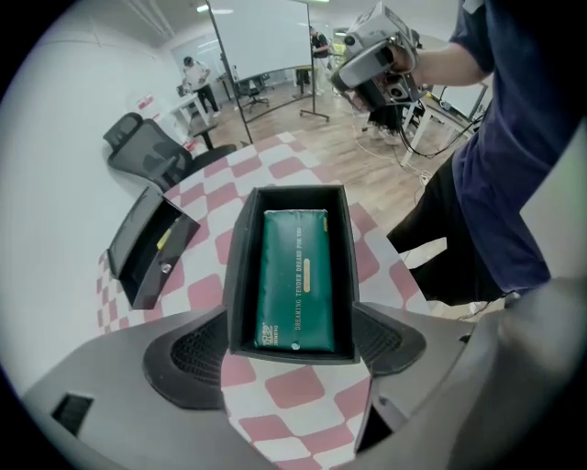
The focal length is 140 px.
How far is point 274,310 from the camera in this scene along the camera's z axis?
0.126 m

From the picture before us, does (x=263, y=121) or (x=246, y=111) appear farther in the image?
(x=246, y=111)

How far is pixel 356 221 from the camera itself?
0.249 m

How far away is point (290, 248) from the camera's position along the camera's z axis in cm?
15.0

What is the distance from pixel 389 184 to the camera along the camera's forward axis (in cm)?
112.2

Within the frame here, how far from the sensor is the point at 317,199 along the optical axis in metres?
0.185

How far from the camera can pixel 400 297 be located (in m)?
0.186

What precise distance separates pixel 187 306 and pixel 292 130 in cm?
212.3

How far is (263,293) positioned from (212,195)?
11.81 inches

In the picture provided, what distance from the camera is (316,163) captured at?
0.320m

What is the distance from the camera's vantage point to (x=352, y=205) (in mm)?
264

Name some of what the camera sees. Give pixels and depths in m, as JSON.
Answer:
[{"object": "black container", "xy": [240, 266], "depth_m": 0.139}, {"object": "green packet", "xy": [295, 280], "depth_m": 0.136}]

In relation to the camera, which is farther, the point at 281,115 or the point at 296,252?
the point at 281,115

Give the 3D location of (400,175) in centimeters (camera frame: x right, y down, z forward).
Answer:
(111.7, -62.1, 115.6)

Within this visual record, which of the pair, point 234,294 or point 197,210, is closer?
point 234,294

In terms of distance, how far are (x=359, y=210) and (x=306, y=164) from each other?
172 mm

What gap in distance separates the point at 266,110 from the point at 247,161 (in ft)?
9.090

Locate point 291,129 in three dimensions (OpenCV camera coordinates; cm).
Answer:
(-1.8, -146.1, 163.9)
